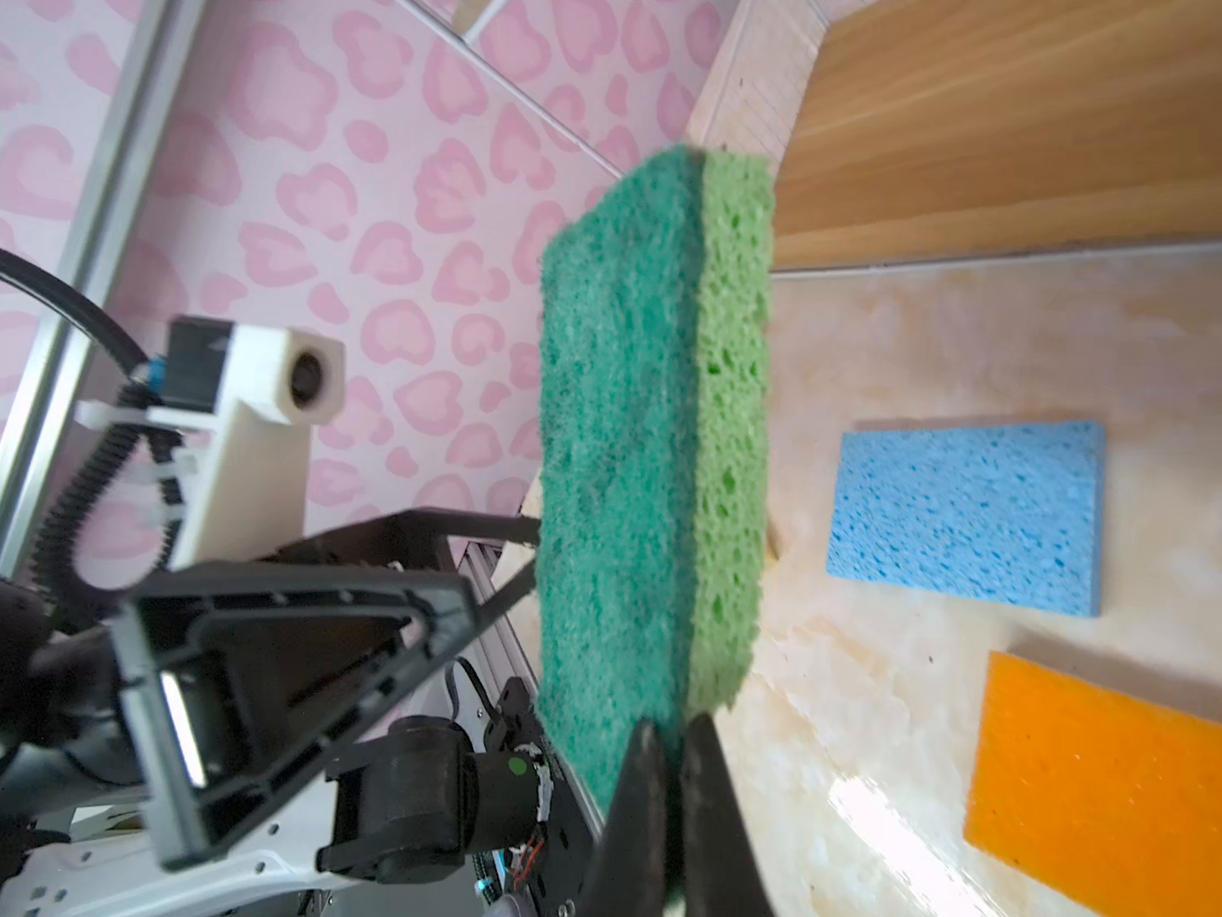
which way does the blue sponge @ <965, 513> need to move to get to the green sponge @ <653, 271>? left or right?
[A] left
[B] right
[A] left
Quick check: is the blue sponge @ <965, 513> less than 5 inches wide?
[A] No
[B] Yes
[B] Yes
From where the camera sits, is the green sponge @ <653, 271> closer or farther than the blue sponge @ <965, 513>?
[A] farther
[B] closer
[B] closer
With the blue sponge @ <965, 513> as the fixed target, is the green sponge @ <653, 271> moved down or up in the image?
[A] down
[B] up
[A] down
